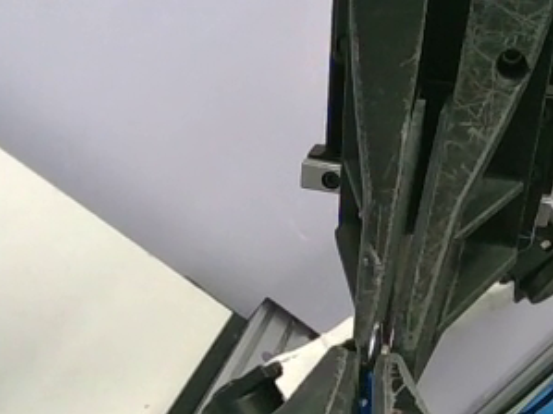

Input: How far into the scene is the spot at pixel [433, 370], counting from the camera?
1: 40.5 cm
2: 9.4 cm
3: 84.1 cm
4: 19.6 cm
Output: 3: 84.1 cm
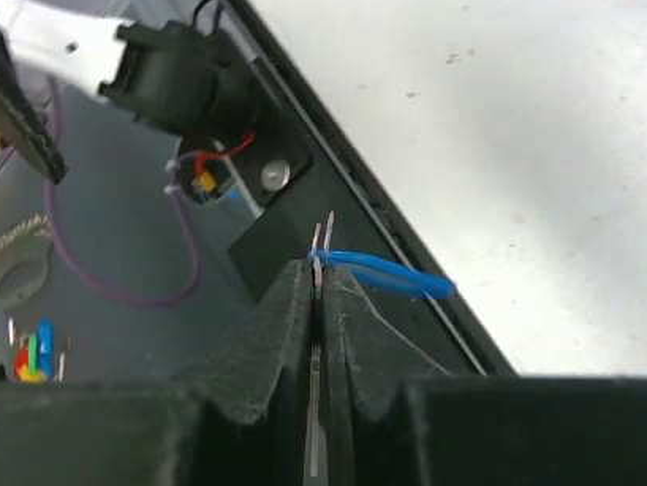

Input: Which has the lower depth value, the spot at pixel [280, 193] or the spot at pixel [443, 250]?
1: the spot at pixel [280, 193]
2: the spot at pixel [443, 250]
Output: 2: the spot at pixel [443, 250]
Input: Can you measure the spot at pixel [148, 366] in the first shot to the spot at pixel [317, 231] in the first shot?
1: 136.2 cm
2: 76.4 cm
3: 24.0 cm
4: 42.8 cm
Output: 3: 24.0 cm
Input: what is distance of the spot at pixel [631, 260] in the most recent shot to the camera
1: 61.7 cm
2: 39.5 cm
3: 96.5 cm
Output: 2: 39.5 cm
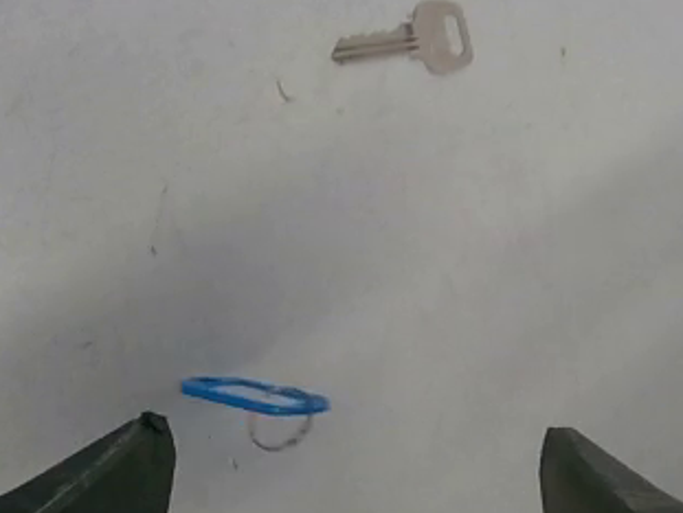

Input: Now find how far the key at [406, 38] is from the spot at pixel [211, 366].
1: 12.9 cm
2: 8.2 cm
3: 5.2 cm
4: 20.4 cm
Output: 1: 12.9 cm
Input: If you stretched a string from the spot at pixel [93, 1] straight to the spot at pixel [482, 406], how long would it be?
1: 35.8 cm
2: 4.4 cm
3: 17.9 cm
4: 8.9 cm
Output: 3: 17.9 cm
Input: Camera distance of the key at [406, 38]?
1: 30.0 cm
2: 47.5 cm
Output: 1: 30.0 cm
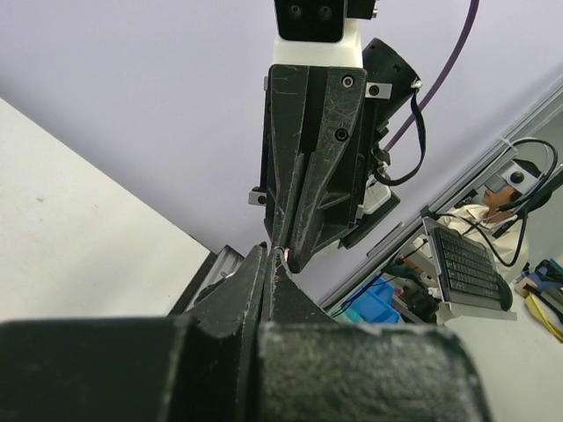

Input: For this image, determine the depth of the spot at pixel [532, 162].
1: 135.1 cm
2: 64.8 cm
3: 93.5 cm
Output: 2: 64.8 cm
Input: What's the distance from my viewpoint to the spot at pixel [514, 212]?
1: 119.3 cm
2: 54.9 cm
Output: 2: 54.9 cm
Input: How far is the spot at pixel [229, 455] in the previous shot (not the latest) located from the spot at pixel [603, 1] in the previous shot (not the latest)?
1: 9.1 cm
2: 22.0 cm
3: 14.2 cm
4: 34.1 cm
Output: 2: 22.0 cm
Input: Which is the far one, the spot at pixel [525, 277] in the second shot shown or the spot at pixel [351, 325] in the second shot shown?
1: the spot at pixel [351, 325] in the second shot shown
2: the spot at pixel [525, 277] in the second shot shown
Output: 2: the spot at pixel [525, 277] in the second shot shown
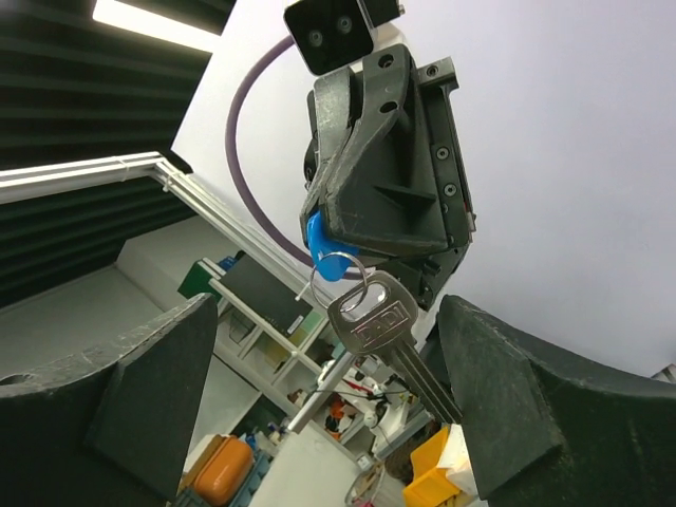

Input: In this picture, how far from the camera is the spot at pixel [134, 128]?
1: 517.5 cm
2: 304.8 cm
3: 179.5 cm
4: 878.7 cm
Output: 2: 304.8 cm
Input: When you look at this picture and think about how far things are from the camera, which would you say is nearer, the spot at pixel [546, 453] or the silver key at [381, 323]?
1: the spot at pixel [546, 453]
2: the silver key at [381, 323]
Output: 1: the spot at pixel [546, 453]
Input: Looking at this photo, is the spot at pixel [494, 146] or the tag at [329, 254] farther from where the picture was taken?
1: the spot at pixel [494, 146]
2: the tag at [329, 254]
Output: 1: the spot at pixel [494, 146]
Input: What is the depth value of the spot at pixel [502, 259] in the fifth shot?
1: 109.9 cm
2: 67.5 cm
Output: 2: 67.5 cm
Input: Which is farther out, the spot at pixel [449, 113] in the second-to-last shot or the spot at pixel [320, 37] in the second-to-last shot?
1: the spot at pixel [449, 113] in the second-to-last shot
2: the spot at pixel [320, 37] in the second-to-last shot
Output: 1: the spot at pixel [449, 113] in the second-to-last shot
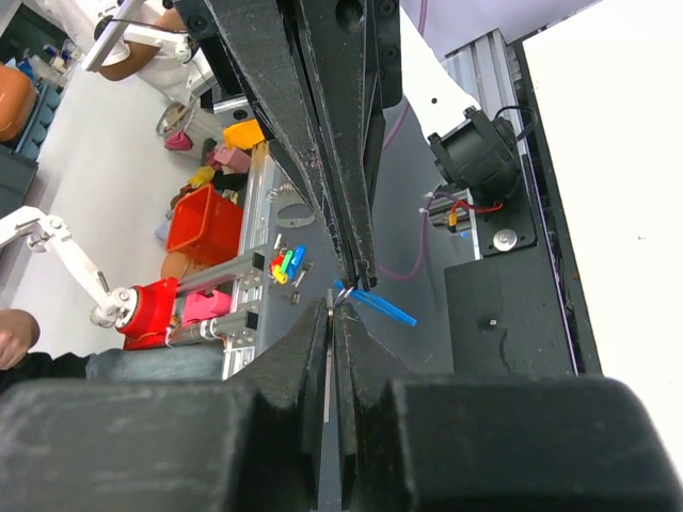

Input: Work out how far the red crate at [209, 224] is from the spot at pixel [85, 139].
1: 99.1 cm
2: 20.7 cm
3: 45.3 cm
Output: 1: 99.1 cm
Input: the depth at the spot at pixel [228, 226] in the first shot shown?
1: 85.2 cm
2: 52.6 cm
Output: 1: 85.2 cm
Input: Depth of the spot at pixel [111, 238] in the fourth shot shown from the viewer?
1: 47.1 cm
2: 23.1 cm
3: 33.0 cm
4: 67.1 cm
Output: 4: 67.1 cm
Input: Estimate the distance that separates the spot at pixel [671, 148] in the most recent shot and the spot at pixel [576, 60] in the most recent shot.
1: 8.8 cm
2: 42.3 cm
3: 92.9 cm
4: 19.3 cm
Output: 4: 19.3 cm
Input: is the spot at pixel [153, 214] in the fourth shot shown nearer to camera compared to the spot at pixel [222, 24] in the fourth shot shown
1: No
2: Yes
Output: 1: No
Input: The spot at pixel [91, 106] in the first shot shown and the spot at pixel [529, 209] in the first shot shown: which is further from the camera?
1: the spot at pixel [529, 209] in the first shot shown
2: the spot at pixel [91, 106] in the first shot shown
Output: 2: the spot at pixel [91, 106] in the first shot shown
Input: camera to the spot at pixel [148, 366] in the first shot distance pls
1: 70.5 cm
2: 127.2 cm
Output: 1: 70.5 cm
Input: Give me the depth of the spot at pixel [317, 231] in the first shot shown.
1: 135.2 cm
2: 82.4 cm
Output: 2: 82.4 cm
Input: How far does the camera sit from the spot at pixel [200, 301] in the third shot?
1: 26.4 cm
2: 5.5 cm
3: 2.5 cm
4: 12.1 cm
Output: 1: 26.4 cm
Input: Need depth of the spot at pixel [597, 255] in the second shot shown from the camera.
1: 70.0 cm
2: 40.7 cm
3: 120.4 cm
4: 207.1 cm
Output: 2: 40.7 cm
